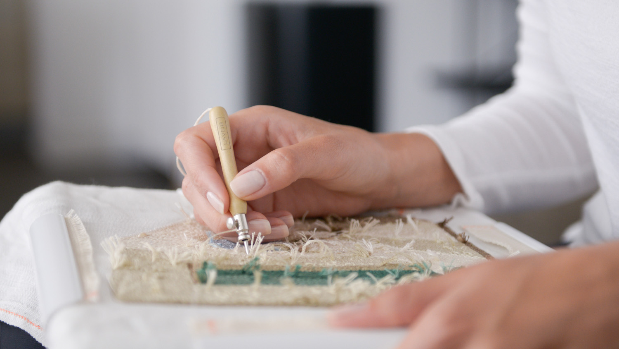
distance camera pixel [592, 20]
15.8 inches.
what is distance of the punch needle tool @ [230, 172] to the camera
15.3 inches.
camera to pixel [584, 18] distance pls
16.0 inches.
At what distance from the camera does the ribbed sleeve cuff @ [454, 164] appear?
19.1 inches.
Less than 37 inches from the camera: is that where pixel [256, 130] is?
Yep.
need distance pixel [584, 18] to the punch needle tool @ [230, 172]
9.4 inches.
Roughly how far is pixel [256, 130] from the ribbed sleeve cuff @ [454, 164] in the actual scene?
6.0 inches.
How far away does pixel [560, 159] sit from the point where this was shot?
20.9 inches.
